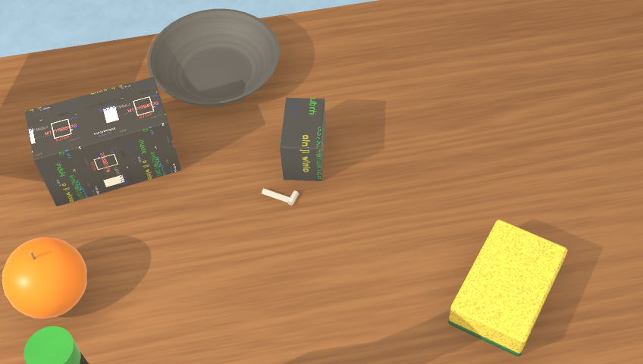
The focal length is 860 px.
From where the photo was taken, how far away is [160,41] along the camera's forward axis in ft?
3.168

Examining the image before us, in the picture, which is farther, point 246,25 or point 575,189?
point 246,25

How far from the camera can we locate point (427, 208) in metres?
0.857

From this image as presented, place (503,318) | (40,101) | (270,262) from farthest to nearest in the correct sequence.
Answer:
(40,101), (270,262), (503,318)

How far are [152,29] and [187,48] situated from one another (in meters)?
1.339

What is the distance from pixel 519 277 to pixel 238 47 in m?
0.422

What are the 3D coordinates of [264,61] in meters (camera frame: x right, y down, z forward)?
(-0.064, -0.134, 0.964)

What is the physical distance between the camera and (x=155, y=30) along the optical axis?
226.5 cm

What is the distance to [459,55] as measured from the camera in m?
0.978

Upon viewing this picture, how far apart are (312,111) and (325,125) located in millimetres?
48

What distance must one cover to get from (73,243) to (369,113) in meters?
0.335

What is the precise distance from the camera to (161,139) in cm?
84.6

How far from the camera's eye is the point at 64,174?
2.749 feet

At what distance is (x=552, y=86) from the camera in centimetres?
94.7

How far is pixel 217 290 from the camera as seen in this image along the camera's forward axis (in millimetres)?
810

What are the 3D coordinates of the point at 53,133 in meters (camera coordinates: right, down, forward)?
(-0.256, -0.046, 0.827)

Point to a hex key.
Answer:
(280, 196)

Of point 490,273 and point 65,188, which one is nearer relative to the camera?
point 490,273
